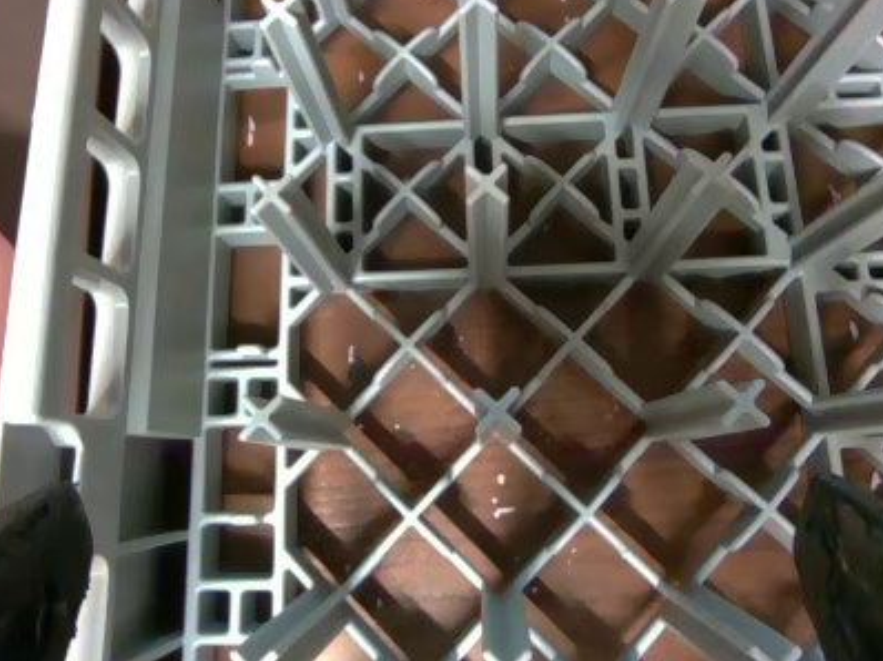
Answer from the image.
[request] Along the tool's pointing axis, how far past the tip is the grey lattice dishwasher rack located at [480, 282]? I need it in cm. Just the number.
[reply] 14
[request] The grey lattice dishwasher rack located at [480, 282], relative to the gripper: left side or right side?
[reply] right
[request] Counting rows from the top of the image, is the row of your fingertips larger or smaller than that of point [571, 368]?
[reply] larger
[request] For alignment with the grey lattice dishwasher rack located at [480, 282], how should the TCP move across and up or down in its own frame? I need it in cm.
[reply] 2 to the right, 3 down
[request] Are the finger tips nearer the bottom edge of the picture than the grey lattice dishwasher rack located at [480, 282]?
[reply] yes
